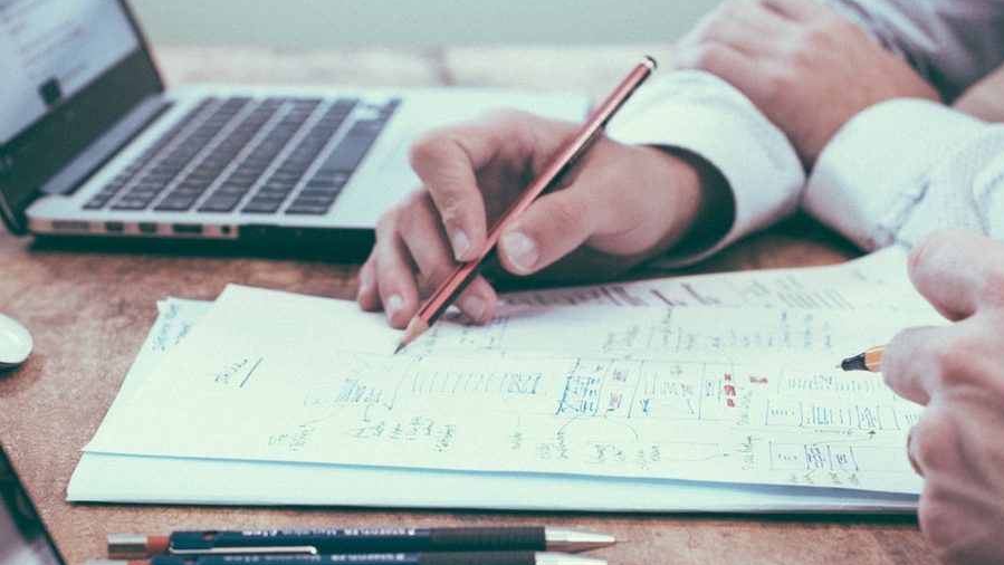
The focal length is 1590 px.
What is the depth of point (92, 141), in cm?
68.6
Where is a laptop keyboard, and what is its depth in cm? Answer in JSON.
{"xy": [249, 157], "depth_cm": 67.1}
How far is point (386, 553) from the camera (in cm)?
43.2
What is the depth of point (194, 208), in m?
0.624
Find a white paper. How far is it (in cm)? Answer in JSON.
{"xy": [527, 402], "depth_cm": 49.7}
